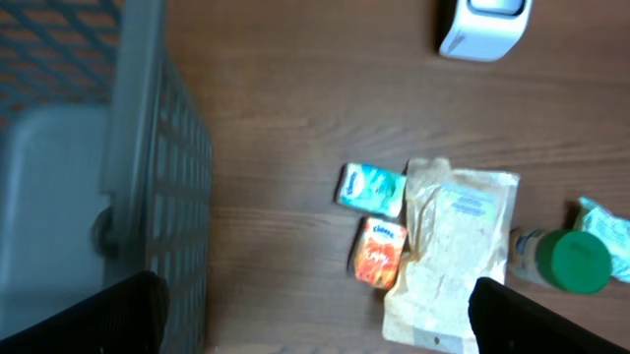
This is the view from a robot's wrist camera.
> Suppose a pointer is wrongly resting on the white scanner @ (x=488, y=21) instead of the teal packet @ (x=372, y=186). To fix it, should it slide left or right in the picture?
Left.
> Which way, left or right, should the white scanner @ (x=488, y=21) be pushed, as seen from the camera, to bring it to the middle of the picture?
Left.
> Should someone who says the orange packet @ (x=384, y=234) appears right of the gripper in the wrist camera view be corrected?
No.
